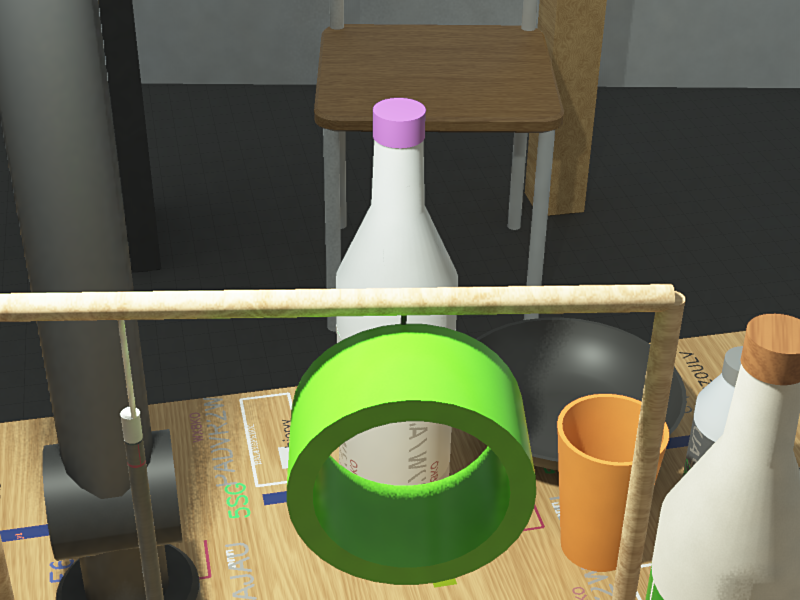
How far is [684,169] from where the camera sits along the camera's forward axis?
3068 millimetres

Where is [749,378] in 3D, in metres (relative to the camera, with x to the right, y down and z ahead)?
(0.154, 0.035, 0.573)

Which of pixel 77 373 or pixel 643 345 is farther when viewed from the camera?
pixel 643 345

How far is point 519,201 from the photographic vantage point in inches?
110.01

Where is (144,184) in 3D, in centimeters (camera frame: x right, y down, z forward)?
(-50.3, -22.8, 256.2)

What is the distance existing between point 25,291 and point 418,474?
6.300ft

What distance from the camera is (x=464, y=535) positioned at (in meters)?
0.526

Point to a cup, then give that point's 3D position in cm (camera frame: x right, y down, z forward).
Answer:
[594,479], at (12.0, 11.1, 80.5)

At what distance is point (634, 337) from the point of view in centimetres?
100.8

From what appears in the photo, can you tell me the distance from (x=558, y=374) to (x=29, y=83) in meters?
0.551

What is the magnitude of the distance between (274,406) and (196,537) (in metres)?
0.147

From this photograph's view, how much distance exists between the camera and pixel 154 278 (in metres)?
2.657

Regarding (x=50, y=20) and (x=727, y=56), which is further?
(x=727, y=56)

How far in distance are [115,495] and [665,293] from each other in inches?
14.08

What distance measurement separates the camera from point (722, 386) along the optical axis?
2.777 feet

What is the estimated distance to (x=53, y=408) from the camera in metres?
0.703

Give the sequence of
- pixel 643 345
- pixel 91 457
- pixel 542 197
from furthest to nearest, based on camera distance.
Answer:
pixel 542 197, pixel 643 345, pixel 91 457

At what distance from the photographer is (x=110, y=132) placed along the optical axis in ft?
2.025
